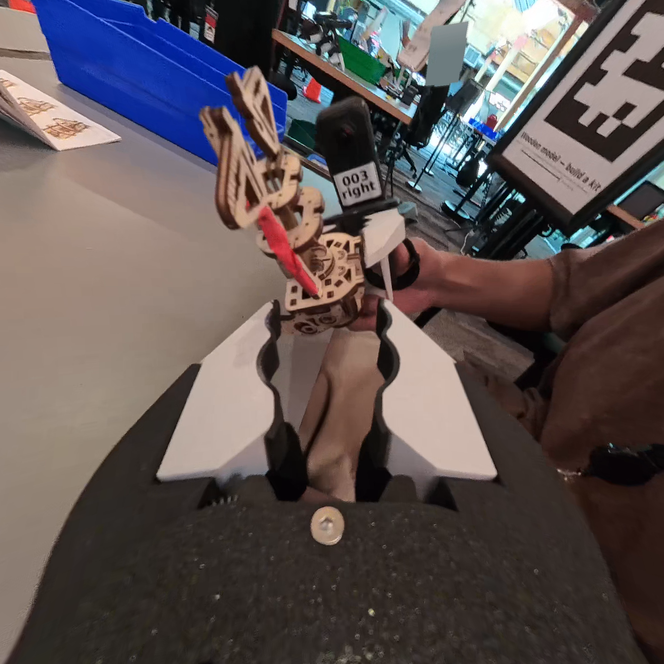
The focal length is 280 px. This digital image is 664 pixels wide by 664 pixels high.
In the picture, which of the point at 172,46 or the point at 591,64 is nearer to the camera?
the point at 591,64

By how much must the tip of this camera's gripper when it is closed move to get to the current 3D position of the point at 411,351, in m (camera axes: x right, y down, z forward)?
(0.028, 0.021, -0.053)

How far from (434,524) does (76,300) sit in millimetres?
281

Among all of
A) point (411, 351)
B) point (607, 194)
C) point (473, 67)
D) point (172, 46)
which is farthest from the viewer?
point (473, 67)

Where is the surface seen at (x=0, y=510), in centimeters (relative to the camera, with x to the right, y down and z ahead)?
(-16.2, 8.8, 13.6)

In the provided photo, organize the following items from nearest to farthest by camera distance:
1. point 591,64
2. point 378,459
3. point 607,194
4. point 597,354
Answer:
point 378,459 < point 597,354 < point 607,194 < point 591,64

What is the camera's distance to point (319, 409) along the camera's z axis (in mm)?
263

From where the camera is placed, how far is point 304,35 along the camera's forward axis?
1.56 metres

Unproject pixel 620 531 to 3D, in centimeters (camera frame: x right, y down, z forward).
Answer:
(21.0, 14.5, 20.3)

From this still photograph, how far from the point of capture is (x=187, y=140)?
1.408 feet

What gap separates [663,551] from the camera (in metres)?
0.18

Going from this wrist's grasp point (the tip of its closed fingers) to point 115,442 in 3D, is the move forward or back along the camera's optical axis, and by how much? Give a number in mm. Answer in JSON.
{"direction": "forward", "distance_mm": 20}

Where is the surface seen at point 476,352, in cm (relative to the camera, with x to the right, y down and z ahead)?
(88.4, 12.6, 170.6)

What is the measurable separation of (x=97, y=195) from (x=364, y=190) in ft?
0.94

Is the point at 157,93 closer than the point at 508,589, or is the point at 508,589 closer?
the point at 508,589

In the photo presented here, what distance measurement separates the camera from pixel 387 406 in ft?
0.26

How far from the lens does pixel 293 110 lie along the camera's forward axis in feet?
11.37

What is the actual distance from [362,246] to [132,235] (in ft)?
0.88

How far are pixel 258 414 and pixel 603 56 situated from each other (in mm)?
673

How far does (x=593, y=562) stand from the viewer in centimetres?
4.9

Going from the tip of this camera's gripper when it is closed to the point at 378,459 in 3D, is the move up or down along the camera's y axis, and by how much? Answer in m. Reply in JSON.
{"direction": "down", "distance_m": 0.051}

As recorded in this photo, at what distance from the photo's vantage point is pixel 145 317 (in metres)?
0.23

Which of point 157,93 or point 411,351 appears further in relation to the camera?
point 157,93

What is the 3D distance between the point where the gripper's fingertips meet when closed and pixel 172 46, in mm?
682

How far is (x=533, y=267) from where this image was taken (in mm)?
352

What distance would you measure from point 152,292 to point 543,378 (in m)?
0.48

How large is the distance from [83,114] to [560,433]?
2.304ft
